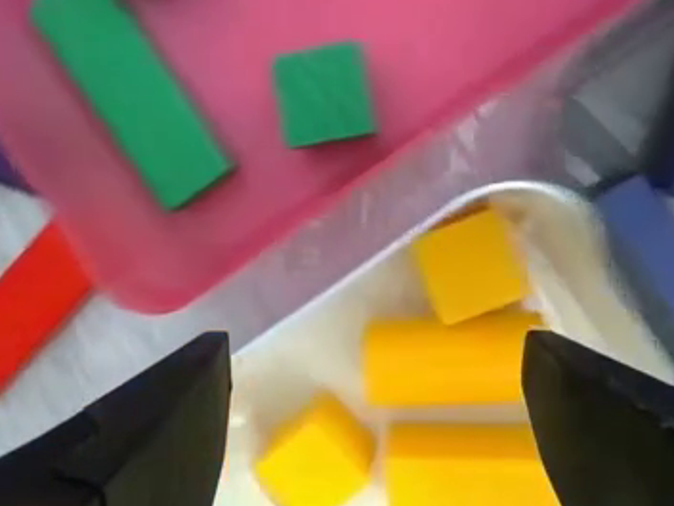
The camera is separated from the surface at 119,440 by 2.6 inches.
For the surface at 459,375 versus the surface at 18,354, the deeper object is the surface at 18,354.
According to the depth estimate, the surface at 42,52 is 9.1 inches from the camera.
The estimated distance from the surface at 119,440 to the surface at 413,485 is 6.4 inches.
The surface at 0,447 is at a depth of 10.5 inches.
